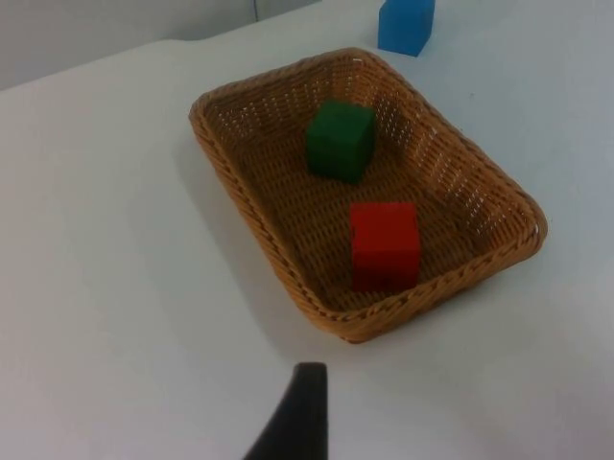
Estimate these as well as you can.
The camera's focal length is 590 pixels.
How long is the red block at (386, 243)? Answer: 67 millimetres
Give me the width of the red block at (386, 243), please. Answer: 48 millimetres
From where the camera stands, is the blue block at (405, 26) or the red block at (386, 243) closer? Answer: the red block
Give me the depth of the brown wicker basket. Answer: 482 millimetres
